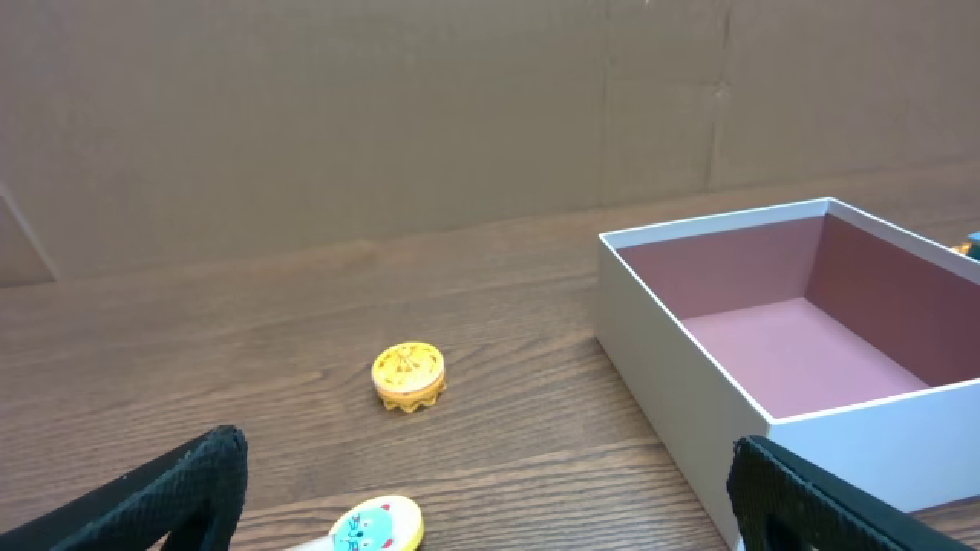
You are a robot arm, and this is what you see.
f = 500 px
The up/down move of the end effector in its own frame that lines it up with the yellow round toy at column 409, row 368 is 138 mm down.
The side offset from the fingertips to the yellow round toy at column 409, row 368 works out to 57 mm left.
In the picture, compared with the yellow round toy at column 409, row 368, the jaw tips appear lower.
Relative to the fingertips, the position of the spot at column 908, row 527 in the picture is lower.
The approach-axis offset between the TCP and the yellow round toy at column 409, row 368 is 214 mm.
